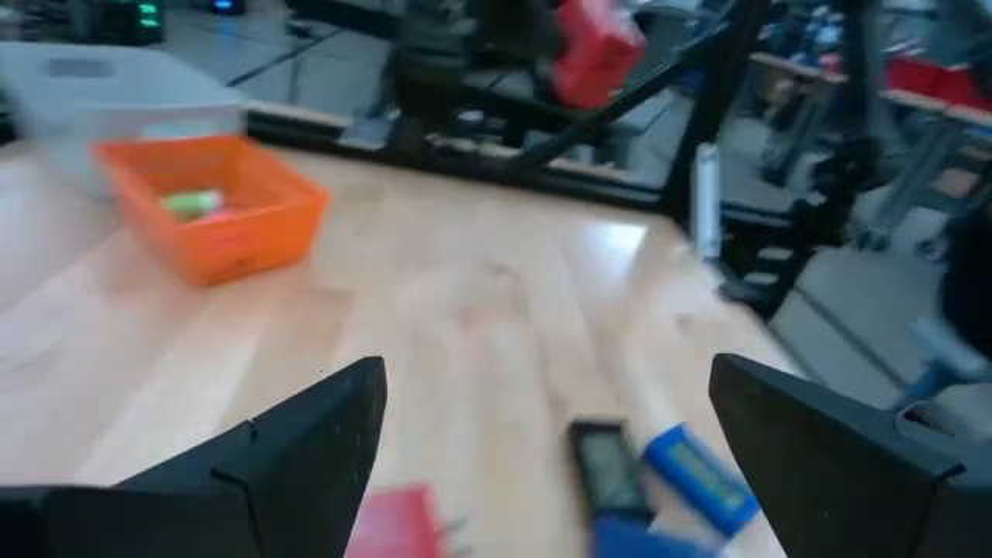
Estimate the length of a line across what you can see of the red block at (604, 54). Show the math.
True span: about 4.1 cm
Endpoints: (568, 51), (639, 57)
Apparent span = sqrt((639 - 568)^2 + (57 - 51)^2) = 71 px
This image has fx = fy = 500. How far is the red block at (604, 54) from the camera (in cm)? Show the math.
Distance from the camera = focal length * true span / apparent span = 500 * 4.1 / 71 = 28.9 cm
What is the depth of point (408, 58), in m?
0.573
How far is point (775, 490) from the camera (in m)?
0.085
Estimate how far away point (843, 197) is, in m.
0.683
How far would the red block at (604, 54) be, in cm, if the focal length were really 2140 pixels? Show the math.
Distance from the camera = focal length * true span / apparent span = 2140 * 4.1 / 71 = 123.6 cm
